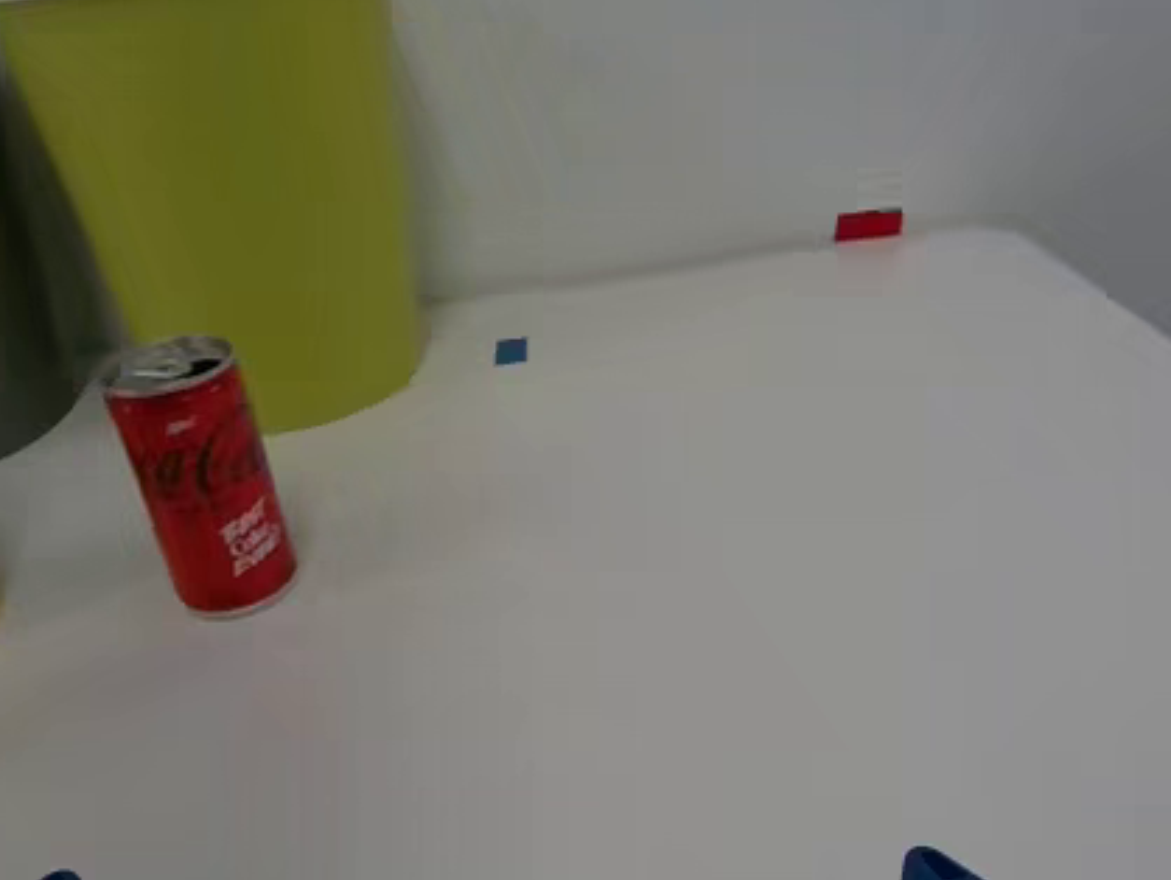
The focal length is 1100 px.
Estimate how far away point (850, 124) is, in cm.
66.5
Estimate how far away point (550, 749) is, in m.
0.36
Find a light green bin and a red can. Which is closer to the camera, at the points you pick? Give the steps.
Light green bin: pixel (222, 163), depth ≈ 51.4 cm
Red can: pixel (197, 472), depth ≈ 41.7 cm
Depths: 41.7 < 51.4
Answer: red can
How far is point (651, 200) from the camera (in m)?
0.69
